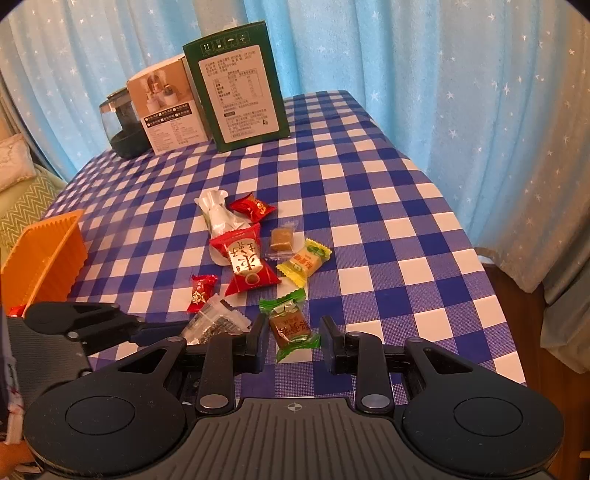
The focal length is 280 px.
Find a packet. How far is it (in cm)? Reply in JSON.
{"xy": [290, 327], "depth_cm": 14.3}
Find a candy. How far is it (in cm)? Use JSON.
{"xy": [238, 245], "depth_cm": 24.2}
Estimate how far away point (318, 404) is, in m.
0.056
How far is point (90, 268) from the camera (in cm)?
31.2
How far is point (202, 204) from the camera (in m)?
0.310
